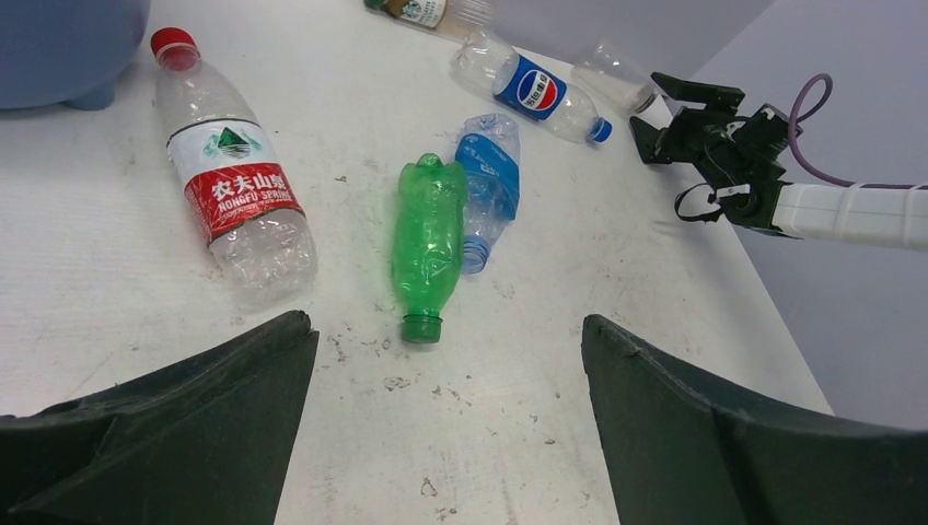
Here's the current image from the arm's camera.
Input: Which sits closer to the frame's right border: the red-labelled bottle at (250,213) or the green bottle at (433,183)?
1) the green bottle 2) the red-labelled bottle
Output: 1
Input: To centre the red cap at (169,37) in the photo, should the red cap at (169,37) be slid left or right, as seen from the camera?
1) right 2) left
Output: 1
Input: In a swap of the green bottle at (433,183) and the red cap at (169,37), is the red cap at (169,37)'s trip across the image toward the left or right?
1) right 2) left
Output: 1
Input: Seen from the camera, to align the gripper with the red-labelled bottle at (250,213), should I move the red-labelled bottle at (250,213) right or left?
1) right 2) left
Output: 1
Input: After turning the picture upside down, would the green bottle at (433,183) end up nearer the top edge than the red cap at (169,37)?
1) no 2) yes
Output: 2
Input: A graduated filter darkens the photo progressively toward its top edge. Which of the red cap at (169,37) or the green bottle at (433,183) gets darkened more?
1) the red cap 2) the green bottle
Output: 1
